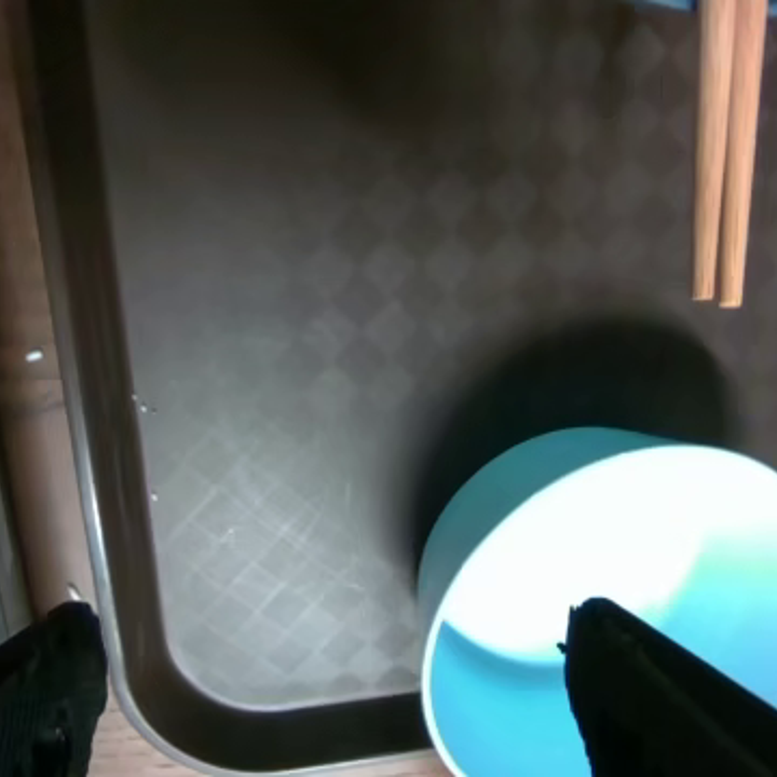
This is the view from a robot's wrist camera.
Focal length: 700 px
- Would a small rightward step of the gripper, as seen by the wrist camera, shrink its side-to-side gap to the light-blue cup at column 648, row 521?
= yes
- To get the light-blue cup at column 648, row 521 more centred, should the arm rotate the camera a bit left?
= no
